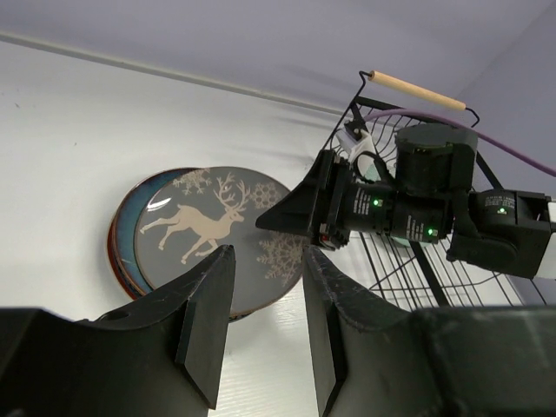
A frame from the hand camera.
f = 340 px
> Find the real distance, not the image one, between the dark teal plate at (131, 228) and the spot at pixel (460, 75). Answer in m. Use a full sentence.
The estimated distance from the spot at pixel (460, 75) to the dark teal plate at (131, 228) is 0.890 meters.
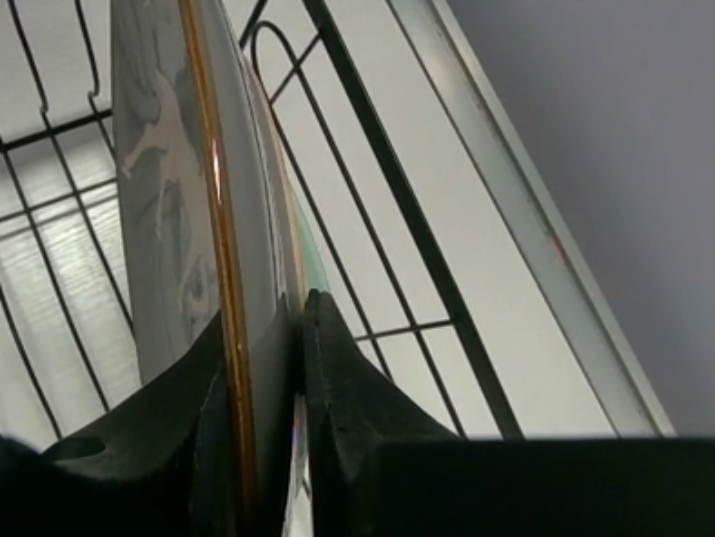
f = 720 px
> Find the real distance, not the image one, between the spot at pixel (556, 258) and the spot at pixel (93, 135). Answer in m. Use a full sentence.
The estimated distance from the spot at pixel (93, 135) to the spot at pixel (556, 258) is 0.311 meters.
